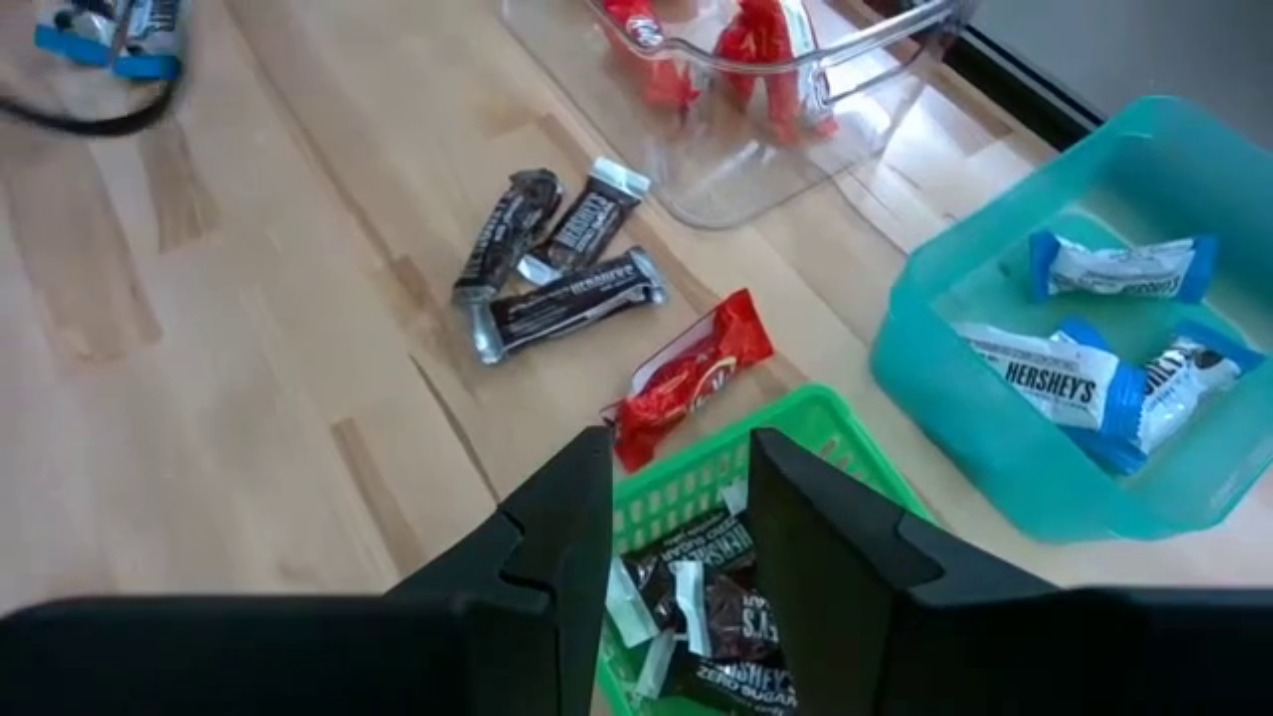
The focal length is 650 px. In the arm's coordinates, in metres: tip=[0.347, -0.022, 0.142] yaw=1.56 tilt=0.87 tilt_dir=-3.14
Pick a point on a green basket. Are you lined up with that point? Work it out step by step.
Green basket: pixel (820, 430)
Where the gripper would land if lowered vertically: (670, 593)
Error right in the picture ≈ 0.053 m
Error up in the picture ≈ 0.052 m
Picture right, in the arm's axes = (cos(yaw), sin(yaw)) = (cos(1.56), sin(1.56)) = (0.011, 1.000)
Picture up, in the arm's axes = (-sin(yaw), cos(yaw)) = (-1.000, 0.011)
Move = error right × picture right + error up × picture up = 0.053 × (0.011, 1.000) + 0.052 × (-1.000, 0.011) = (-0.051, 0.054) m
Goal = tip + move = (0.347, -0.022) + (-0.051, 0.054) = (0.296, 0.032) m
Length of the move = √((-0.051)² + 0.054²) = 0.074 m
Lined up (within 0.02 m)? 0.074 ≥ 0.02, so no
